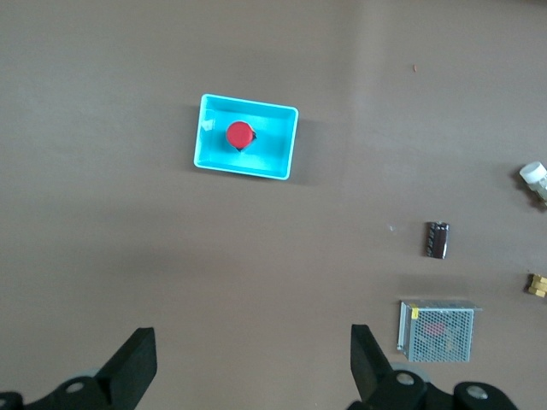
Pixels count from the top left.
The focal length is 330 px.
In this image, the depth of the cyan box at [275, 147] is roughly 22in.
The red button at [240, 135] is at a depth of 19in.
The distance from the camera to the point at [24, 32] is 21in.
In camera coordinates, the point at [186, 398] has a depth of 24in.
Straight-line distance, the point at [24, 32] to the cyan box at [275, 147]: 18in.
The camera sees the point at [332, 348] at a depth of 24in.
